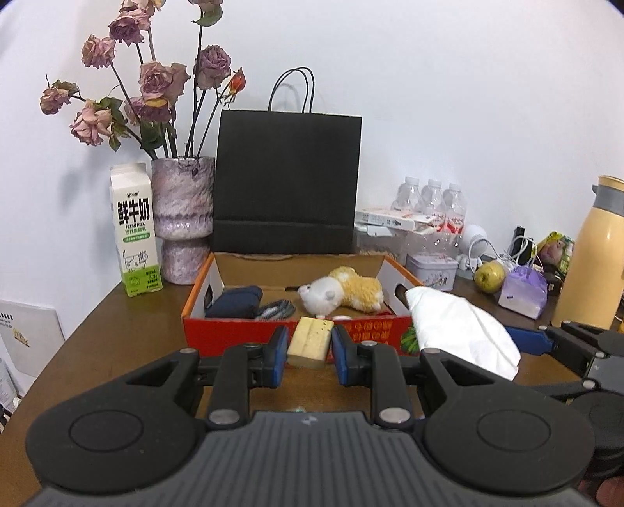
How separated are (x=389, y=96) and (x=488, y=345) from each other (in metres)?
0.585

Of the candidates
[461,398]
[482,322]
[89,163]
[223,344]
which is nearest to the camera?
[461,398]

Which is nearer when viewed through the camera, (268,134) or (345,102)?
(268,134)

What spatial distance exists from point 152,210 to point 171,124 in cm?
15.2

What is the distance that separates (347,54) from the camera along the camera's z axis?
0.517 meters

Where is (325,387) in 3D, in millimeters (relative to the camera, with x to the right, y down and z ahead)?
(16, 142, 303)

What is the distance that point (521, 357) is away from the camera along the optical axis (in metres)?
0.344

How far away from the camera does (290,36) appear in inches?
19.27

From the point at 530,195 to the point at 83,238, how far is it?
1249 millimetres

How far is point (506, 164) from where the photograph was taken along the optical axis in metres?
0.643

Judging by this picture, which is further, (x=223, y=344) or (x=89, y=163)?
(x=89, y=163)

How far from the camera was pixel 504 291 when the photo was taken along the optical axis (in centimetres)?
49.5

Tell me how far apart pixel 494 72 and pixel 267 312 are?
2.701 feet

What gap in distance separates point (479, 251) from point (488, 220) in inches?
4.95

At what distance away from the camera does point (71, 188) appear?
0.519 meters

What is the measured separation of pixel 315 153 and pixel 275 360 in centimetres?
43.9

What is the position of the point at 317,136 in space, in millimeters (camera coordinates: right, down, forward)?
(12, -213, 471)

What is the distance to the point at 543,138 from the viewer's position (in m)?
0.624

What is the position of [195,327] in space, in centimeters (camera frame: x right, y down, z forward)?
(-12.4, 7.2, 29.0)

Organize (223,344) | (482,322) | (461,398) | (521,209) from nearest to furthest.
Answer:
(461,398)
(482,322)
(223,344)
(521,209)

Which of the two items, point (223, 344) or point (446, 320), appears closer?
point (446, 320)

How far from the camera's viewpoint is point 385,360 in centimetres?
9.1

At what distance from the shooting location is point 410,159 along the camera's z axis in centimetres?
61.5
